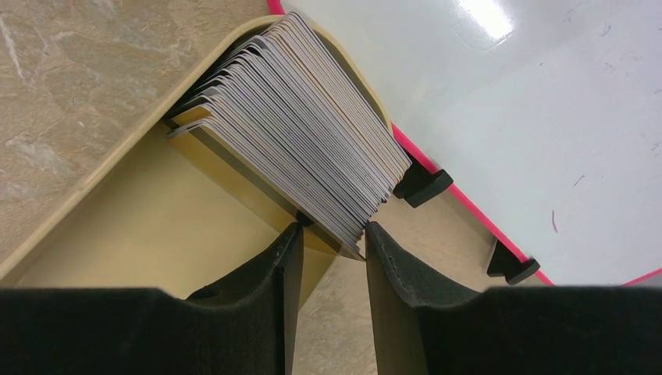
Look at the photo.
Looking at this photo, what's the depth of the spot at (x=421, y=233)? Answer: 10.4 inches
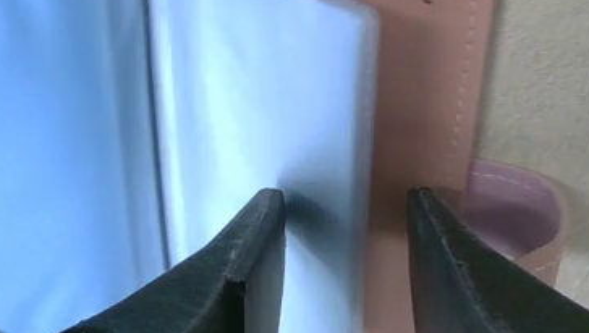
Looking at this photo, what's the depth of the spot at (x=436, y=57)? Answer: 5.4 inches
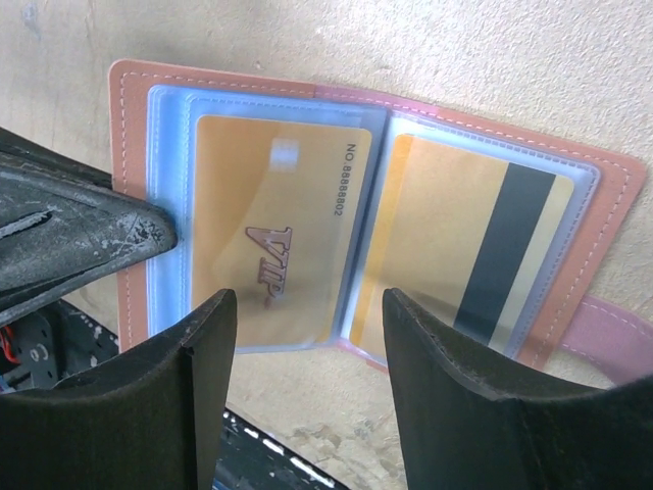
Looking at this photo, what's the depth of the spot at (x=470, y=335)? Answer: 6.0 inches
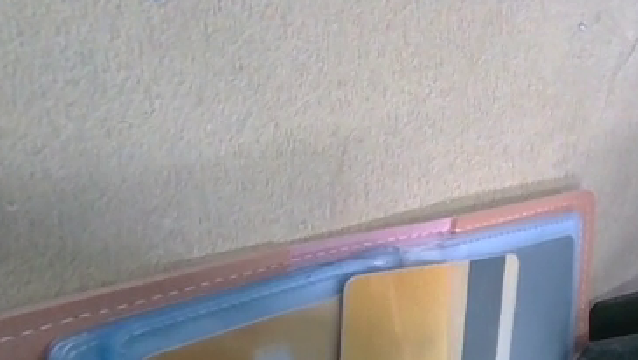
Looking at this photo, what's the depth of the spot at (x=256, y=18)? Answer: 5.4 inches
